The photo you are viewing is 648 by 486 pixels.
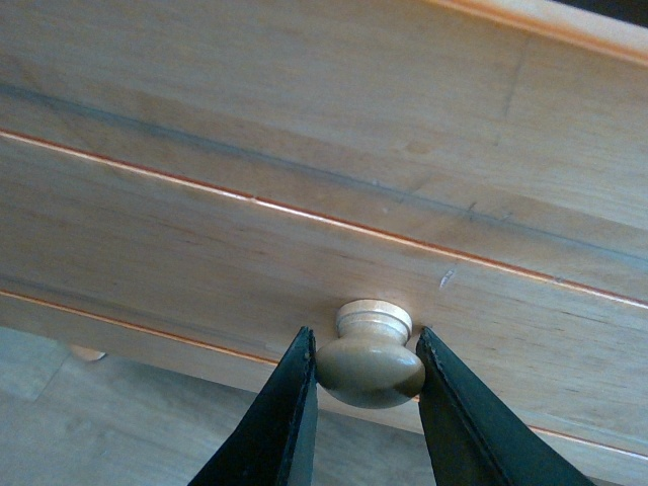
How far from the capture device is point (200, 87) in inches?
2.39

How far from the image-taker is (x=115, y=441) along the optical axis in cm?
37.2

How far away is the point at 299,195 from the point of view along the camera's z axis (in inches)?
2.87

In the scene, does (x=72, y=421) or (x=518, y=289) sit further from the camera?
(x=72, y=421)

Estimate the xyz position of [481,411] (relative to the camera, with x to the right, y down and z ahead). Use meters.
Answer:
(0.027, 0.028, 0.069)

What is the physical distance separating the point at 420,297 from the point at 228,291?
0.05 m

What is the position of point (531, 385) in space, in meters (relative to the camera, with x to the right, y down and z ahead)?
(0.057, 0.038, 0.110)

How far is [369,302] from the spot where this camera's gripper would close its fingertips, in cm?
1.3

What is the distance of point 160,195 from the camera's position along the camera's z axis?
0.08m

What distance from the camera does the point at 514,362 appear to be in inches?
4.05

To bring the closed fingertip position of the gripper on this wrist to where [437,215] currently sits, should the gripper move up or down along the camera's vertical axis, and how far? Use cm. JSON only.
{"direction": "up", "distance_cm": 2.8}

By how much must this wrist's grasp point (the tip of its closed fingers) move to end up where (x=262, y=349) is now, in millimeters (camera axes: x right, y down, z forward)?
(-28, 10, 29)

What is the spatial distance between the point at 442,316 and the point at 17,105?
0.09m

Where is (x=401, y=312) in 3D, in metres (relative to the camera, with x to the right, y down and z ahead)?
(0.018, 0.015, 0.094)

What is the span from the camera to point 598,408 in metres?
0.12

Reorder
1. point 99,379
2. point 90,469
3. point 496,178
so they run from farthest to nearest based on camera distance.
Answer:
point 99,379, point 90,469, point 496,178

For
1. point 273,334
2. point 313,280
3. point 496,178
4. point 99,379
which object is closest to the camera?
point 496,178

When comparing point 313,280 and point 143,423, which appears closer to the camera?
point 313,280

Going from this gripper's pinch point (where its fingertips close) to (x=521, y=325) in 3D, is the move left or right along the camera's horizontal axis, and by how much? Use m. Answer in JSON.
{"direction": "right", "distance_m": 0.037}

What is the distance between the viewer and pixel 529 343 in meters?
0.10

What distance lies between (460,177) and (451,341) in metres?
0.05

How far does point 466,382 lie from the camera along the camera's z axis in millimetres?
77

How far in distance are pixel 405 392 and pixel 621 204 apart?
53 mm

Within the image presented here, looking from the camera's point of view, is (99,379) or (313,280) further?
(99,379)

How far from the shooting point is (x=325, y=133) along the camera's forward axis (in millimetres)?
63

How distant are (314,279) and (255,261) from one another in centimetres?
1.4

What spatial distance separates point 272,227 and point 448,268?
3.6 cm
